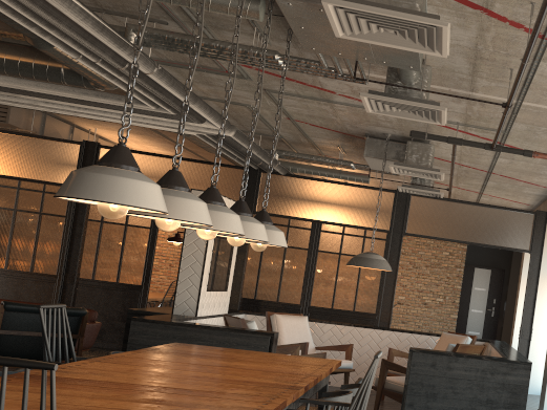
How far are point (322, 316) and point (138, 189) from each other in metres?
10.4

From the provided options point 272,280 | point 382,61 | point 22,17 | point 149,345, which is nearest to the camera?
point 382,61

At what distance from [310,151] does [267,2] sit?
6.93 m

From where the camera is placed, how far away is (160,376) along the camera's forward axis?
4.98 metres

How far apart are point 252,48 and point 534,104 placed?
227 cm

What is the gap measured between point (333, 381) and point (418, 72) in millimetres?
6243

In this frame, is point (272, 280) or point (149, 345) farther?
point (272, 280)

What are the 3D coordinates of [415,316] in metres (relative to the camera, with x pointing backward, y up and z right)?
(-17.24, -2.10, 2.50)

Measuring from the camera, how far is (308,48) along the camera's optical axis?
625cm

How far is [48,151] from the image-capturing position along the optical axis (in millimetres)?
13520

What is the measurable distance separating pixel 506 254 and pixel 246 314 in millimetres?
9055

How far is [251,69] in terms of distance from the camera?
8.49 m

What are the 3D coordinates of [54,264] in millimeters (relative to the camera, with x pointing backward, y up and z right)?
(-14476, -886, -2810)

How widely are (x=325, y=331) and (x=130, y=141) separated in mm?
5305

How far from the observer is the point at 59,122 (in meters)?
14.3

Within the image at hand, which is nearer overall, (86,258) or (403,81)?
(403,81)

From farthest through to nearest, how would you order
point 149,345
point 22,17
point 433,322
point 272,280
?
point 433,322, point 272,280, point 149,345, point 22,17

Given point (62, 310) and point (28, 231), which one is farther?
point (28, 231)

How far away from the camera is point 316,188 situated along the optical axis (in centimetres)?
1293

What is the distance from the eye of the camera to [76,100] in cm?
968

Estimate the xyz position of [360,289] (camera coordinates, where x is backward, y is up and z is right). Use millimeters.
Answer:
(-13751, -1251, 1191)

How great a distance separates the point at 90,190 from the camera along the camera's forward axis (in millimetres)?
3588

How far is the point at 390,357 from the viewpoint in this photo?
10923 millimetres
